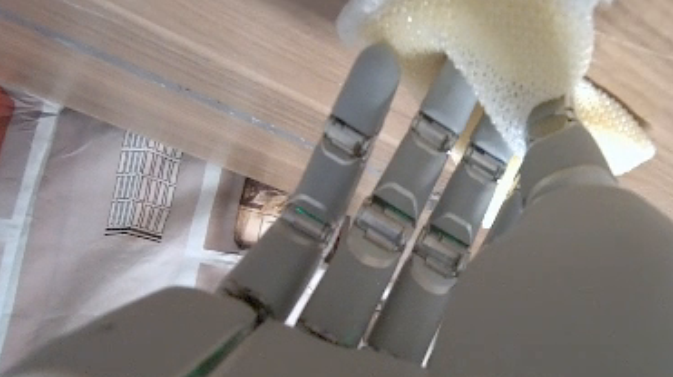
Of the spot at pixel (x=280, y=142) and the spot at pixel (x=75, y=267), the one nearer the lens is the spot at pixel (x=280, y=142).
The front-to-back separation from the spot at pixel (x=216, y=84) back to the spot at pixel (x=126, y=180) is twelve inches.
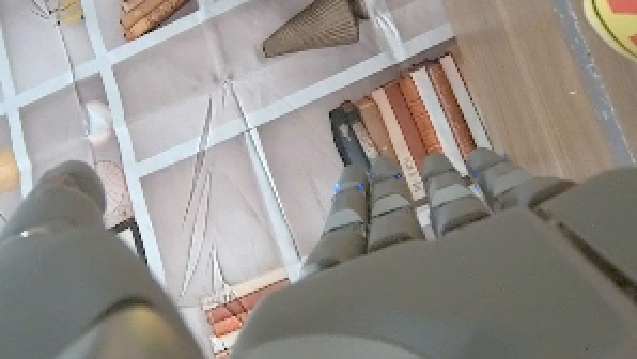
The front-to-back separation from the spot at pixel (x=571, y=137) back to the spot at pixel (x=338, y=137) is nine inches.
